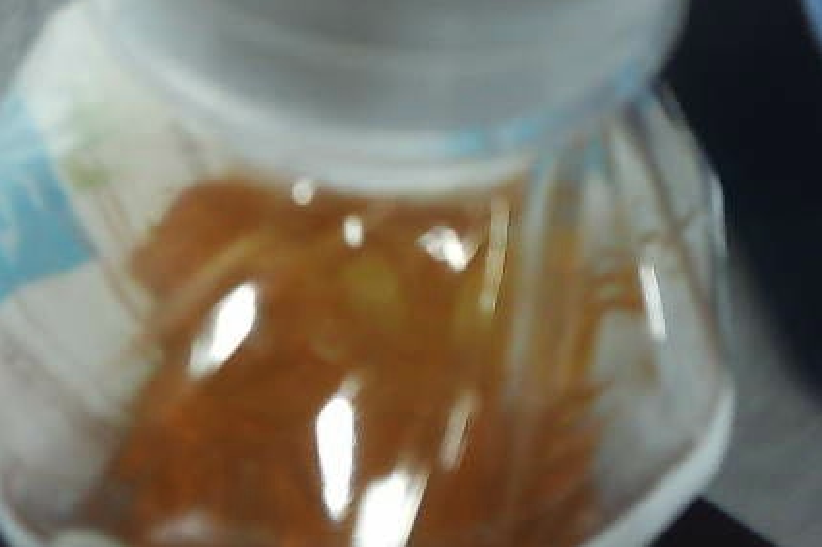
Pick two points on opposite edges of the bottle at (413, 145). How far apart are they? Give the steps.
True size ≈ 20.5 cm
Opposite edges: (44, 113), (708, 172)
Apparent size = √((708 - 44)² + (172 - 113)²) = 667 px
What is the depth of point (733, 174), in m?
0.27
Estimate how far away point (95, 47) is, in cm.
28.9
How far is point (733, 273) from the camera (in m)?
0.27
